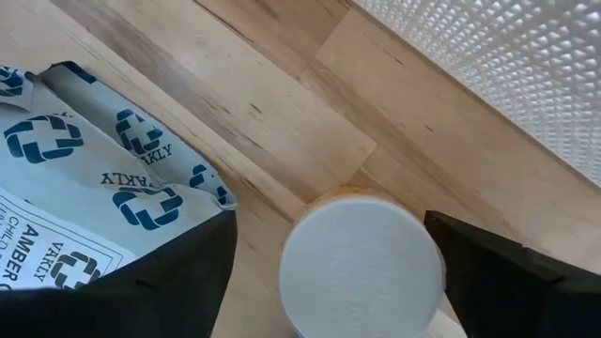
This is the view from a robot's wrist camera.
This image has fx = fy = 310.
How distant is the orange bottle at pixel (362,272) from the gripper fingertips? Distance is 1.2 inches.
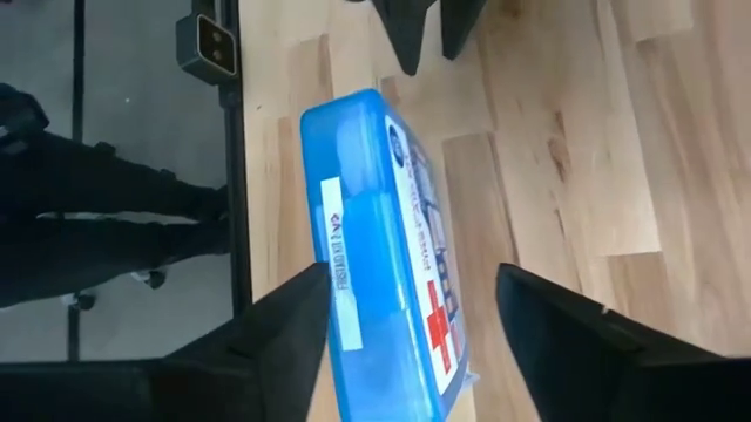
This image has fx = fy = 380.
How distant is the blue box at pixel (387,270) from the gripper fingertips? Distance is 2.0 inches.
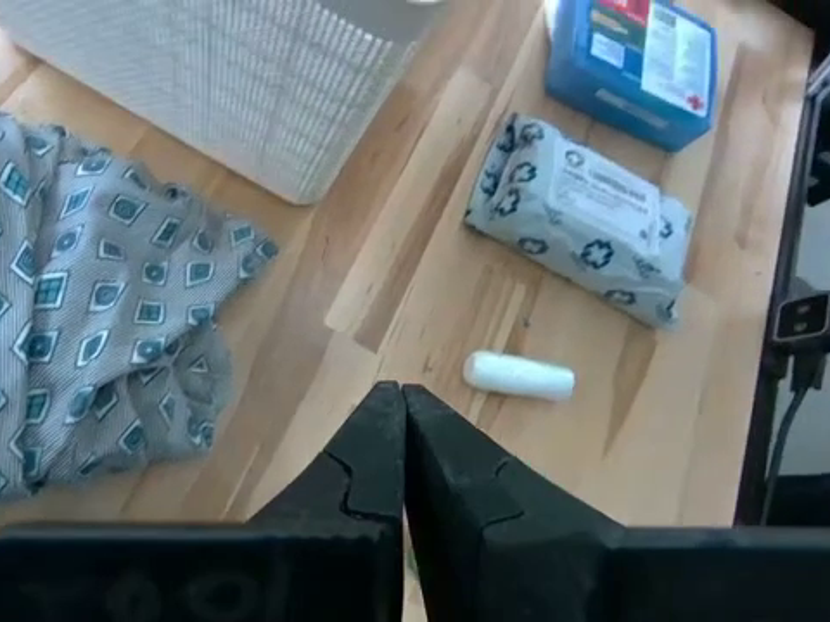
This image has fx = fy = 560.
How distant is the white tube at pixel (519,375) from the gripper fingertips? Distance is 12.2 inches.
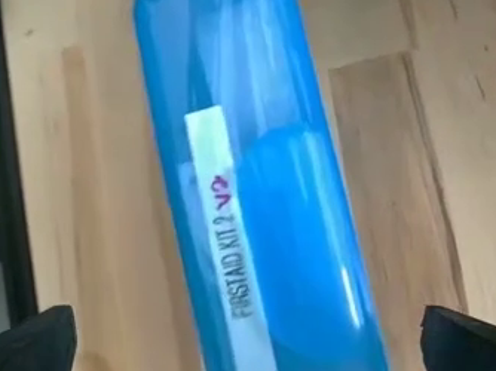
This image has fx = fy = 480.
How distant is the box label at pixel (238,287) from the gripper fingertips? Distance is 0.4 inches.
